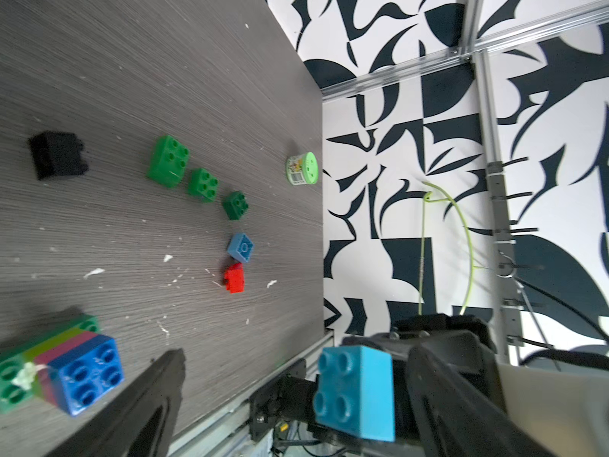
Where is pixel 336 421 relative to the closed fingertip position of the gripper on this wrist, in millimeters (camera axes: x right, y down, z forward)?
(18, 31, 17)

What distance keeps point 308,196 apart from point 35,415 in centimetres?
59.5

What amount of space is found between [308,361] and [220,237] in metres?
0.403

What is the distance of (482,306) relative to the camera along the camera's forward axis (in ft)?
2.181

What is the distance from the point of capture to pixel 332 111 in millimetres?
884

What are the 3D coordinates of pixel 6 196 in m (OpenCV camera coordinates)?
(-0.222, -0.022, 0.178)

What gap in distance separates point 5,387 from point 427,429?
256mm

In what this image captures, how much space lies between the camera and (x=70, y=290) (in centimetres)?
21.2

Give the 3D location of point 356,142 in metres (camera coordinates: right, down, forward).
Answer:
(0.168, -0.265, 0.840)

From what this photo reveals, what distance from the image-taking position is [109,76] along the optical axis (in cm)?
24.5

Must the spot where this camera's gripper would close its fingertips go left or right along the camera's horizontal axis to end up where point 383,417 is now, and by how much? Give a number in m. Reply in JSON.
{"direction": "right", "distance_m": 0.036}

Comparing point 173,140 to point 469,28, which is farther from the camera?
point 469,28

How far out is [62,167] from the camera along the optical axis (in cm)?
18.5

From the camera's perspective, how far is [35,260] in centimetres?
19.2

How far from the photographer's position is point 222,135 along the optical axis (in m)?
0.395

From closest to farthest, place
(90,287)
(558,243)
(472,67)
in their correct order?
1. (90,287)
2. (558,243)
3. (472,67)

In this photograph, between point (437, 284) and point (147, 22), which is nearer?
point (147, 22)

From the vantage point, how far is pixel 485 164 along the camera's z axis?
2.284 feet

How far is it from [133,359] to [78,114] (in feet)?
0.751

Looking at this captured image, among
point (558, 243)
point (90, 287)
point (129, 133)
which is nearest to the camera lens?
point (90, 287)

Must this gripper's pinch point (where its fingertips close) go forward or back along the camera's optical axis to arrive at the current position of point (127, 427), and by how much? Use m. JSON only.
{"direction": "back", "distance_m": 0.025}

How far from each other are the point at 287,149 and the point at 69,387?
1.747 ft

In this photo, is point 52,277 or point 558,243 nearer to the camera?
point 52,277

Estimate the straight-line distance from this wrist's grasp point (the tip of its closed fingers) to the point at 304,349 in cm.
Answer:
57.6

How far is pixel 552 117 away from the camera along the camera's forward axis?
638mm

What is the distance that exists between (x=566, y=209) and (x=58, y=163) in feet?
2.926

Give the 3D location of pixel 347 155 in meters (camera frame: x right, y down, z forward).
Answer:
(0.140, -0.228, 0.847)
